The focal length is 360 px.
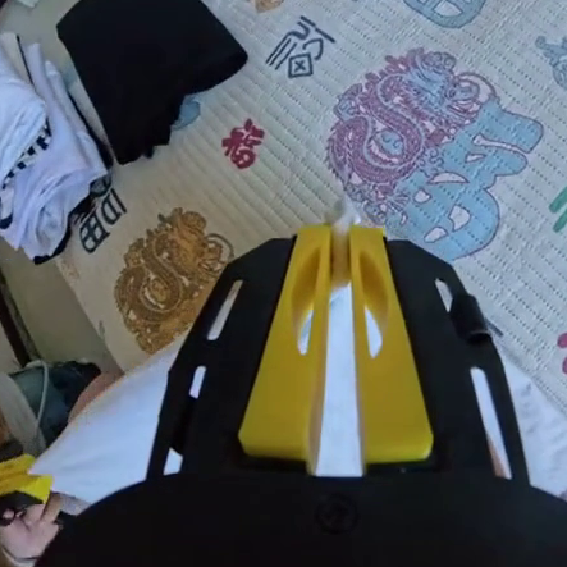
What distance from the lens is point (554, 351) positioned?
0.225 meters

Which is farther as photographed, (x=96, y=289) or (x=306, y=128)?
(x=96, y=289)

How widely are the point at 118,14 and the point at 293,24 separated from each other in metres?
0.212

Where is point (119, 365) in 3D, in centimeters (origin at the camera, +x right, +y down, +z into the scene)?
(-18.5, 9.4, 38.6)

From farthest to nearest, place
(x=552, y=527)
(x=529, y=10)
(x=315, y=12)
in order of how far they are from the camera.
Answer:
(x=315, y=12) > (x=529, y=10) > (x=552, y=527)

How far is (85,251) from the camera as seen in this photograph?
396 millimetres

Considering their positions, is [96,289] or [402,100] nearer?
[402,100]

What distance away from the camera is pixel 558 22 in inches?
7.41

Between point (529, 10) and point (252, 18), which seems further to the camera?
point (252, 18)

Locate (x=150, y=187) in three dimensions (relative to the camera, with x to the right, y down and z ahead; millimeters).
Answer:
(-143, -97, 360)

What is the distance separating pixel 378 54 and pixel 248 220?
18.4 cm

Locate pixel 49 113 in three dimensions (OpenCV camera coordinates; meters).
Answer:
(-0.256, -0.167, 0.313)

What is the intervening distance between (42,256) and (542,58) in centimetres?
55.5

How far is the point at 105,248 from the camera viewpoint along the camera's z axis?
1.261ft

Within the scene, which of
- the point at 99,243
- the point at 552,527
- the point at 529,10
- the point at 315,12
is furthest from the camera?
the point at 99,243

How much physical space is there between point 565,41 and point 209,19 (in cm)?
32.9

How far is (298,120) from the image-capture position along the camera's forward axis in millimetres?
287

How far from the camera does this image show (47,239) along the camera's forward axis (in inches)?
14.80

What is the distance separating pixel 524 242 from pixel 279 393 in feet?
0.802

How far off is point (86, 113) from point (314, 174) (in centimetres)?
30.0

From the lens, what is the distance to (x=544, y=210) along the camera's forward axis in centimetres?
21.9

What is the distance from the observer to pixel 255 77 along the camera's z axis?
0.982 feet

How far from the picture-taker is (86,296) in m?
0.400
